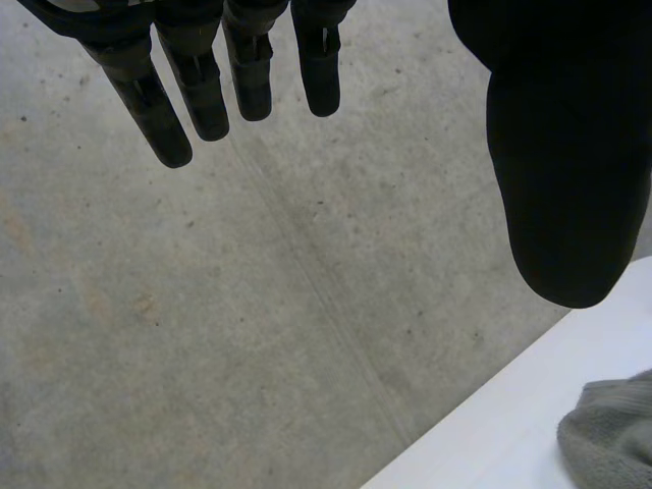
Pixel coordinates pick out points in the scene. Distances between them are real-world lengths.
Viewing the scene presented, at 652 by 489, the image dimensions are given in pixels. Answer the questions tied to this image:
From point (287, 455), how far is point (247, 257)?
1.019 ft

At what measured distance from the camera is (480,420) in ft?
1.994

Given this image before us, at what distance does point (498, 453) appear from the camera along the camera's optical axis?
50.9cm

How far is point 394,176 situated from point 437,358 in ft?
1.112

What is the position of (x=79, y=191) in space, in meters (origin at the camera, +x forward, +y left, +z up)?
(0.596, 0.371, 0.086)

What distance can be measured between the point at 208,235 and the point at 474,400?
0.523 metres

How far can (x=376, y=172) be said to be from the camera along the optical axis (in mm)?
744

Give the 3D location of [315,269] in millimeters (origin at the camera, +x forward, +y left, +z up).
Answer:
(674, 20, -36)

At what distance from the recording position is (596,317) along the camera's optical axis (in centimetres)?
71.3

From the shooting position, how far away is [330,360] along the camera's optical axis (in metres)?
0.649

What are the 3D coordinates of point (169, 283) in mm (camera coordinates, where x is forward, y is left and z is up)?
(605, 238, -54)

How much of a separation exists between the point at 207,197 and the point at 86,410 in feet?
1.146

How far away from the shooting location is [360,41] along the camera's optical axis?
0.798 metres

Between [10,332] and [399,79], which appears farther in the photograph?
[399,79]

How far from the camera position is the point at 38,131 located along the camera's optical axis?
0.597 metres

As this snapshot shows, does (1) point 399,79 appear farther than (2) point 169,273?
Yes

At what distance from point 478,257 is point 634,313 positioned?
10.20 inches

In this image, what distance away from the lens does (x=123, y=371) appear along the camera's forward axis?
563 mm

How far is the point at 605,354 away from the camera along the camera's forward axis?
0.586 m

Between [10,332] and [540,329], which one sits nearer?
[10,332]

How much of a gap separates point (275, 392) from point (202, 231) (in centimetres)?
27.6
